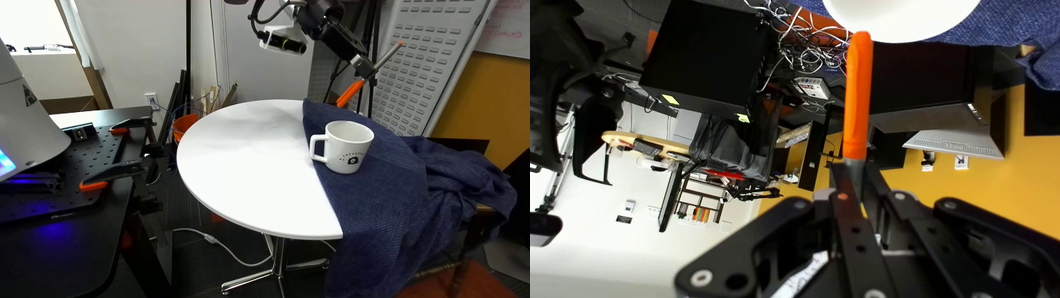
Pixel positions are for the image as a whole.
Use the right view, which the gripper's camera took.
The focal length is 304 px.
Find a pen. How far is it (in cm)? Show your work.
Location: (857, 100)
Edges: (844, 114), (868, 115)
Size in pixels = sqrt((868 - 844)**2 + (115 - 114)**2) = 24 px
Physical size ~ 1.2 cm
Depth = focal length * physical size / size in pixels = 304 * 1.2 / 24 = 15.2 cm
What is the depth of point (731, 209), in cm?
386.8
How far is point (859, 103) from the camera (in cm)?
14.7
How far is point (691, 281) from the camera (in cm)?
8.1
